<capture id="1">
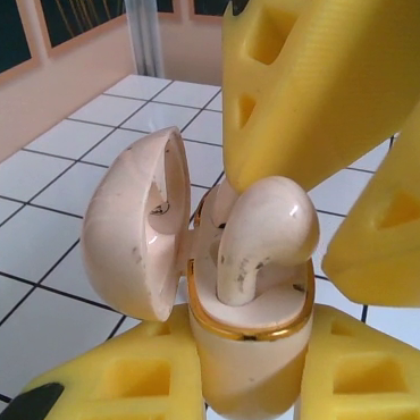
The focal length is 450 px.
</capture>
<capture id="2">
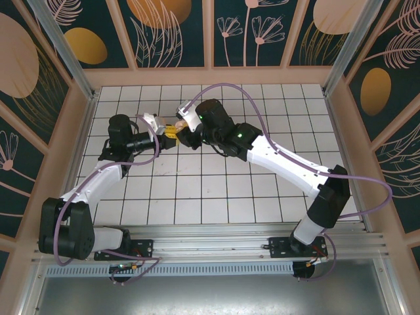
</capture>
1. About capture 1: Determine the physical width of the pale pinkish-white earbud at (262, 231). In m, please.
0.012
